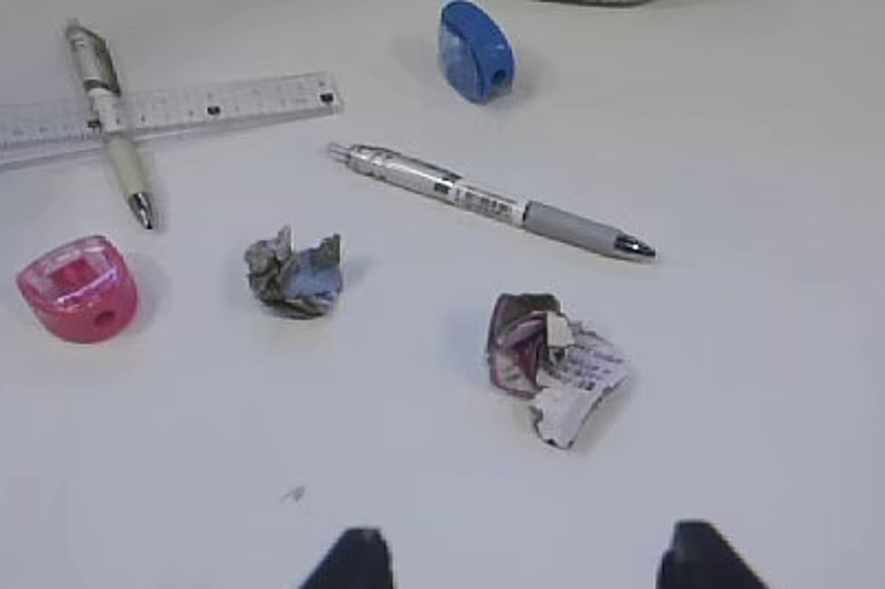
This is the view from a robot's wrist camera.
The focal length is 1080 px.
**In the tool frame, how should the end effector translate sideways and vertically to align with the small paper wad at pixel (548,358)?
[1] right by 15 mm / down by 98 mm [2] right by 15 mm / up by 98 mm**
1

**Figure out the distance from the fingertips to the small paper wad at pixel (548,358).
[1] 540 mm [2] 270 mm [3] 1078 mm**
2

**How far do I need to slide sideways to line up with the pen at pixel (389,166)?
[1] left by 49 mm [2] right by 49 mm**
1

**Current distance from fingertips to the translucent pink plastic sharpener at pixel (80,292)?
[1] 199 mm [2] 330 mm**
2

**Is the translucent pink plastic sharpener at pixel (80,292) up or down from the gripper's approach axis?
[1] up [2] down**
2

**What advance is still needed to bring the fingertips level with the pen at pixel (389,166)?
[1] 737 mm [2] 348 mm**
2

